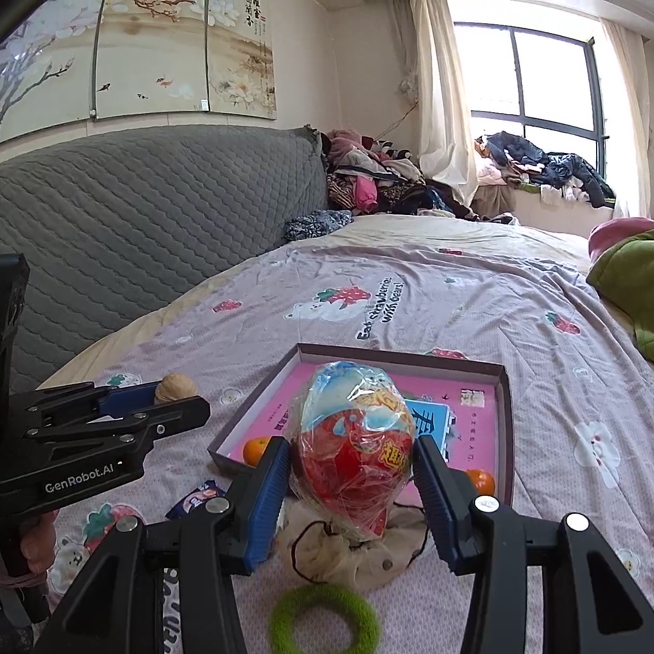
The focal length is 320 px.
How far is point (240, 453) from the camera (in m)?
0.337
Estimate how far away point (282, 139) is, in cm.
131.8
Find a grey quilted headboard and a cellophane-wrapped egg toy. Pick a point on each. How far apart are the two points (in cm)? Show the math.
Grey quilted headboard: at (122, 220), depth ≈ 63.1 cm
Cellophane-wrapped egg toy: at (349, 421), depth ≈ 10.7 cm
Gap across the image ≈ 74.9 cm
Depth gap = 63.1 - 10.7 = 52.4 cm
Distance = √(gap across the image² + depth gap²) = √(74.9² + 52.4²) = 91.4 cm
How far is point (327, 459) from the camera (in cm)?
10.3
